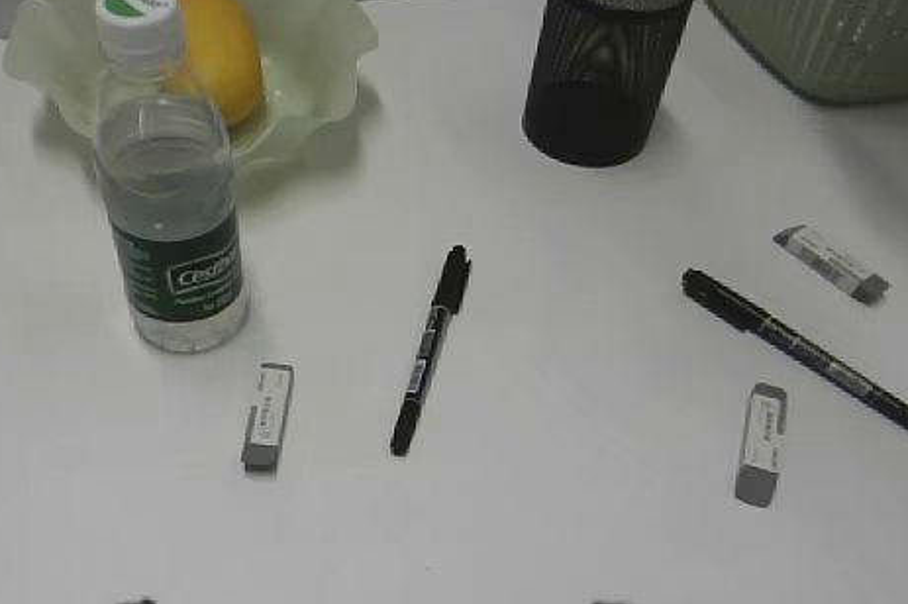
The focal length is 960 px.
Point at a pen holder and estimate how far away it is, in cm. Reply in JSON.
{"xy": [610, 32], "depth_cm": 51.6}
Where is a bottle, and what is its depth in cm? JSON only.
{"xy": [161, 144], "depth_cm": 39.0}
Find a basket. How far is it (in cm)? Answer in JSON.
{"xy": [842, 38], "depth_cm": 58.9}
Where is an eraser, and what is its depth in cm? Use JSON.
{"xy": [271, 404], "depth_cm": 45.1}
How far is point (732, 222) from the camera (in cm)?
55.9
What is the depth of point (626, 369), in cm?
48.6
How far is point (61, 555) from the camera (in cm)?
41.0
